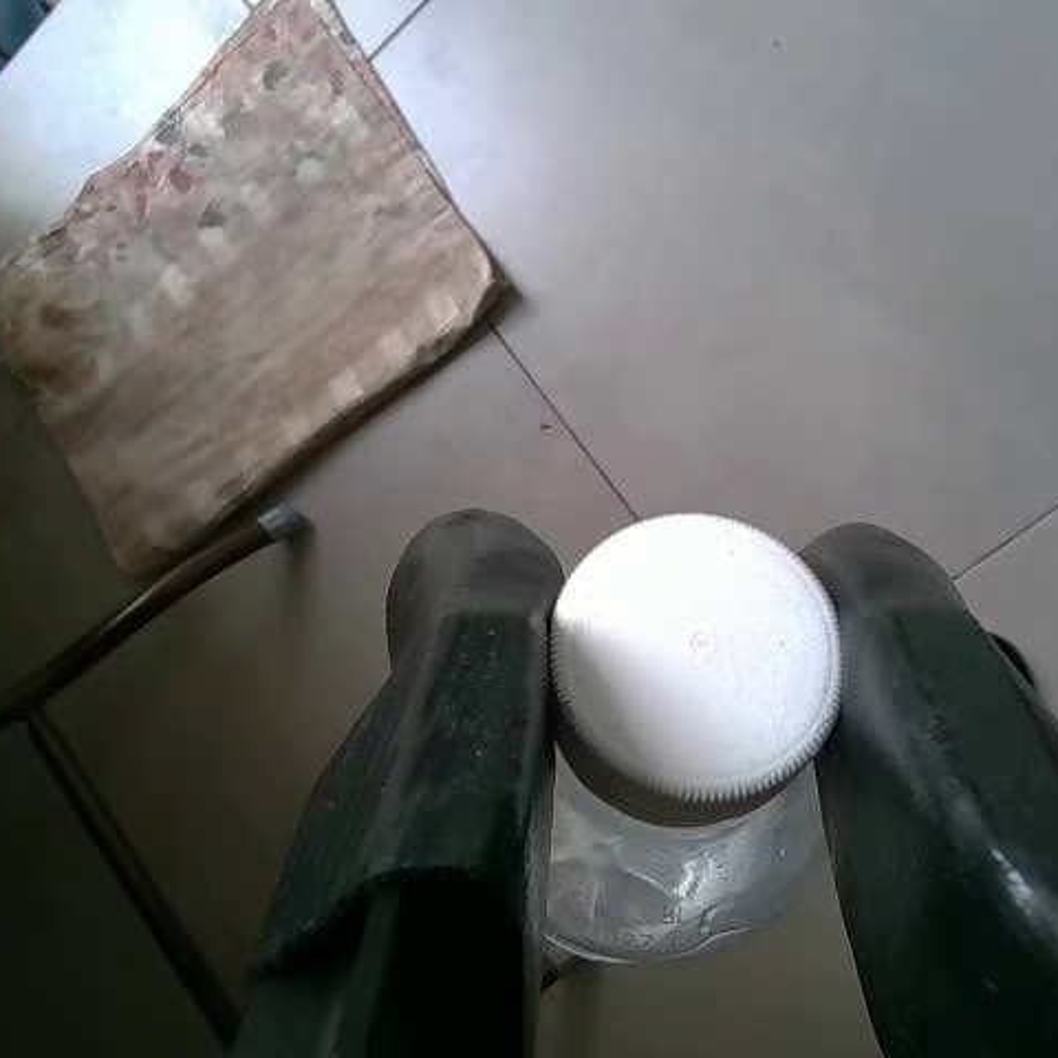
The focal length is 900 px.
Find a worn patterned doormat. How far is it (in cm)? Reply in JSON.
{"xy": [236, 307], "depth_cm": 72.6}
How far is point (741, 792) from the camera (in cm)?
7.4
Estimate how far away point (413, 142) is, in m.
0.69
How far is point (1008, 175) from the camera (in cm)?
60.7
